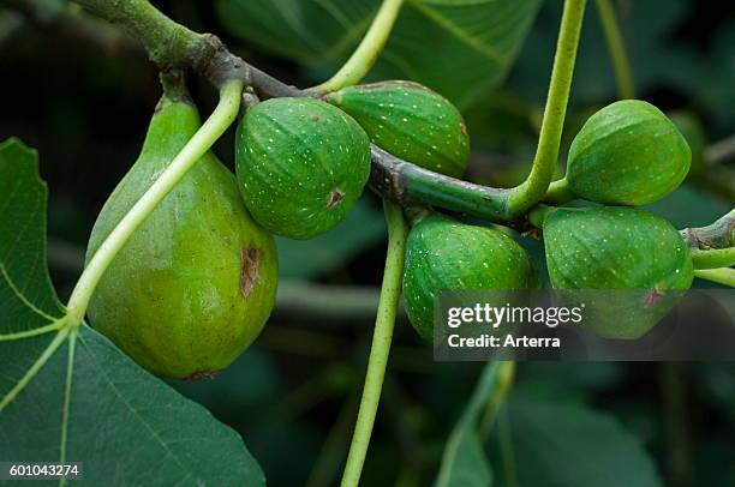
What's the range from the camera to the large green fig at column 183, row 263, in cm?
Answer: 38.6
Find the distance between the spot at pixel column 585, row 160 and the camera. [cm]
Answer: 36.6
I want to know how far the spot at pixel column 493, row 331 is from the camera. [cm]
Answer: 38.3
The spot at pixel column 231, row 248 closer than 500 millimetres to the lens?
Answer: Yes
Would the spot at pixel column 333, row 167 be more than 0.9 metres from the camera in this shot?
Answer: No
